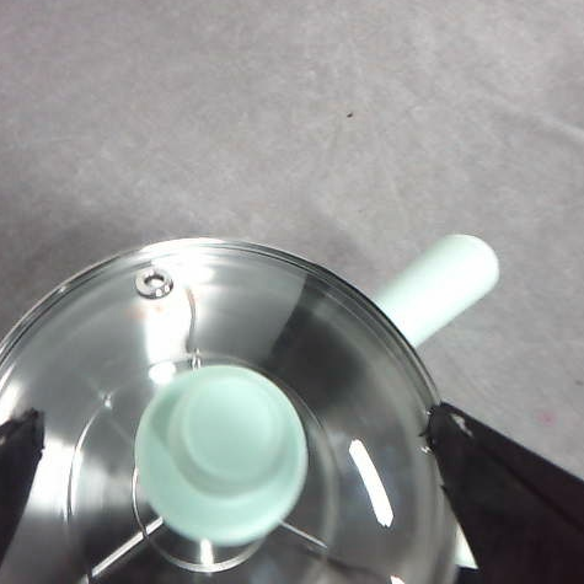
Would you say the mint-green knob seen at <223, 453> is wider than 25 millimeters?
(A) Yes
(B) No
A
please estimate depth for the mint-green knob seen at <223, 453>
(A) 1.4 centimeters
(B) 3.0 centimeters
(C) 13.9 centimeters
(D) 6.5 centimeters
C
